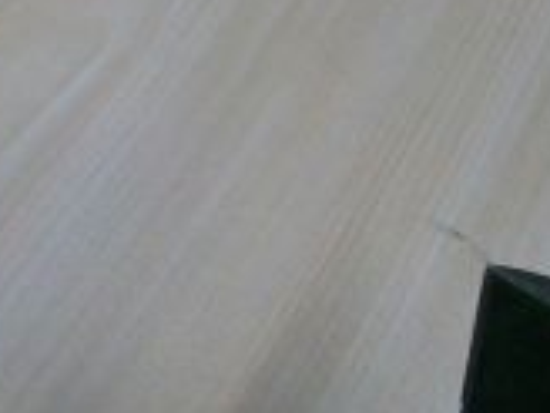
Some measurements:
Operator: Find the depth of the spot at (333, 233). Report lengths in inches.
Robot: The depth is 6.3 in.
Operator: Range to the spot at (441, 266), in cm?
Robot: The depth is 16.1 cm.
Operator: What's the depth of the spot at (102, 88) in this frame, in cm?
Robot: Approximately 16.8 cm.
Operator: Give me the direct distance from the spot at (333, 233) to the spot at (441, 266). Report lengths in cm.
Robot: The distance is about 2.3 cm.
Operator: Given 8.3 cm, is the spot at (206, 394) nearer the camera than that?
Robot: no
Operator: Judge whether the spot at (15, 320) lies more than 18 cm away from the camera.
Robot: no
